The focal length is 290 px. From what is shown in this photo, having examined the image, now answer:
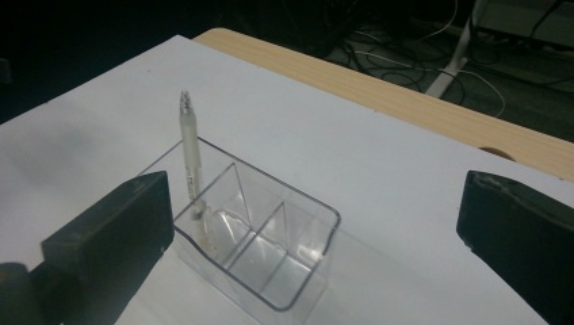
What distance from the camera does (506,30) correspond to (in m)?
1.282

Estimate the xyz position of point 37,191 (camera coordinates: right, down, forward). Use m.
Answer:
(-0.272, 0.031, 0.319)

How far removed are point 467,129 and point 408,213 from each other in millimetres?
177

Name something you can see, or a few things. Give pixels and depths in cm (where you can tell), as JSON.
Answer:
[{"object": "box", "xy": [271, 249], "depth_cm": 26.2}, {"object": "pen", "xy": [191, 163]}]

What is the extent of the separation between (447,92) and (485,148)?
1.220 metres

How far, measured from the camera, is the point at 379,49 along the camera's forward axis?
1.699 metres

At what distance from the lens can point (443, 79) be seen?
4.744 ft

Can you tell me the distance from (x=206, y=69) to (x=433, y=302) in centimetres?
42.4

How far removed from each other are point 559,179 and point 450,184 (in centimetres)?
11.0

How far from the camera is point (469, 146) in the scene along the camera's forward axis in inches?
12.90

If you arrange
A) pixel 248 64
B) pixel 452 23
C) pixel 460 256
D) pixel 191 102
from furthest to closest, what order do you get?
pixel 452 23, pixel 248 64, pixel 191 102, pixel 460 256

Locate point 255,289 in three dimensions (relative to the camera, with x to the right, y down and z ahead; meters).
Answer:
(-0.025, 0.104, 0.240)

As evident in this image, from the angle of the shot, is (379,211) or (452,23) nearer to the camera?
(379,211)

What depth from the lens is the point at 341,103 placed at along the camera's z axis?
392 mm

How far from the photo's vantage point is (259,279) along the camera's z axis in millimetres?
245

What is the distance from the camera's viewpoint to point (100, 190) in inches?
12.50

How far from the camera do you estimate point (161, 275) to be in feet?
0.822
